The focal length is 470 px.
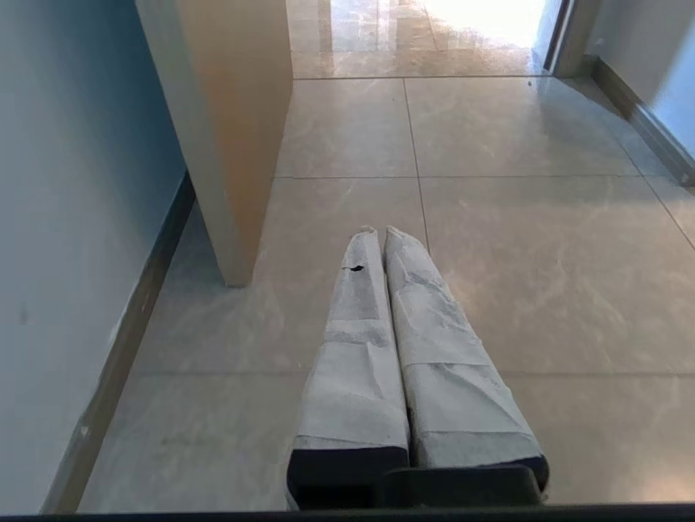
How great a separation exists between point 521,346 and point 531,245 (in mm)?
293

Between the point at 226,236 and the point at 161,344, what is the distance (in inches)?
9.81

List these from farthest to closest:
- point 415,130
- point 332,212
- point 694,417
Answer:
point 415,130, point 332,212, point 694,417

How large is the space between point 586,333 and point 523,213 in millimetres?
367

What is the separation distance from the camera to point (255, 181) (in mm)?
1075

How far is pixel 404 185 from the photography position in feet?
4.20

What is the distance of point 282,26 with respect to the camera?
150.3 centimetres

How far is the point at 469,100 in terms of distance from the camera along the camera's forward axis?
1.61m

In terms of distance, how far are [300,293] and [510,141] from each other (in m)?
0.84

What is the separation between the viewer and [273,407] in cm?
82.7

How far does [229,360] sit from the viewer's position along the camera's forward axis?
89.7 cm

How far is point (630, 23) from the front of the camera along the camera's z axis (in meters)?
1.49

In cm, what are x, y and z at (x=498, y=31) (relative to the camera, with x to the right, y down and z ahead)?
(64.3, -97.8, 204.0)

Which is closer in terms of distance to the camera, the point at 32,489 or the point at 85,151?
the point at 32,489

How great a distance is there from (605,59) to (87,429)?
1834mm

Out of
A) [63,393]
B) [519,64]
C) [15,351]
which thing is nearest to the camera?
[15,351]

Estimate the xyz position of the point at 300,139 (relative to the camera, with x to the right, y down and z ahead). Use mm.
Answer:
(-144, -370, 1452)

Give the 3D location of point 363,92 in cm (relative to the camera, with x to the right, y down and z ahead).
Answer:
(5.3, -58.7, 166.4)

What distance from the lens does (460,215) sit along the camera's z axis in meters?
1.19

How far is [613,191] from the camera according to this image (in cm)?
124.7

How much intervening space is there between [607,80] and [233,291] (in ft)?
4.73

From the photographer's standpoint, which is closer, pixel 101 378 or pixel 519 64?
pixel 101 378

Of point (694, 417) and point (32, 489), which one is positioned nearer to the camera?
point (32, 489)
